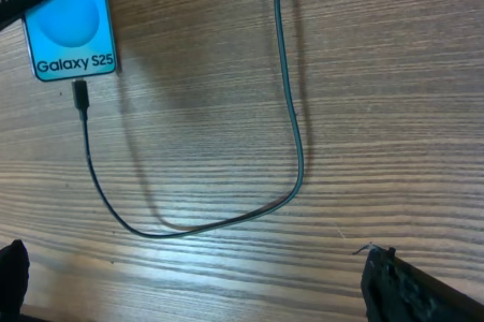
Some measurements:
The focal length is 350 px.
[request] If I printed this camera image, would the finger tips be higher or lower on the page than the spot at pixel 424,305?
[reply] In the camera image, the finger tips appear higher than the spot at pixel 424,305.
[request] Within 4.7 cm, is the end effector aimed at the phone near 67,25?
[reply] Nope.
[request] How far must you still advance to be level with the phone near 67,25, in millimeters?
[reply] Only counting the approach direction, the phone near 67,25 is forward of the fingertip plane by 218 mm.
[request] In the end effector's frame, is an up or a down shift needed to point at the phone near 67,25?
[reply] In the gripper's frame, pointing straight at the phone near 67,25 requires the gripper to move up.
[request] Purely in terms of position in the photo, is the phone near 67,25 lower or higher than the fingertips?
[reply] In the photo, the phone near 67,25 appears higher than the fingertips.
